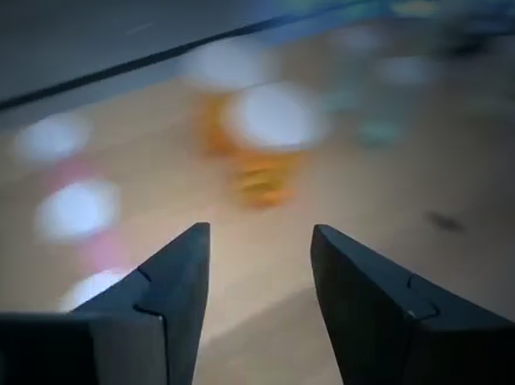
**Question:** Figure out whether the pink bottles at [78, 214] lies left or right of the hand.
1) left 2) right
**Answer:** 1)

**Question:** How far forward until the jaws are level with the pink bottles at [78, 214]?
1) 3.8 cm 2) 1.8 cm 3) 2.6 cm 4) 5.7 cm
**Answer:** 4)

